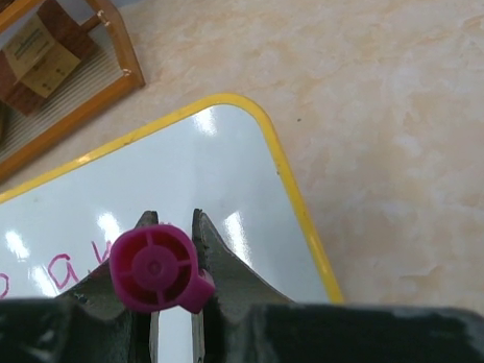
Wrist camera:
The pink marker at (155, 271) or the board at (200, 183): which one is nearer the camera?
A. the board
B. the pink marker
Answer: B.
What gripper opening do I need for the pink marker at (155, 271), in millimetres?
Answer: 17 millimetres
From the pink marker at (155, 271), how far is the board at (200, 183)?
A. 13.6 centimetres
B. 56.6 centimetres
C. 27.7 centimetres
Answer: A.
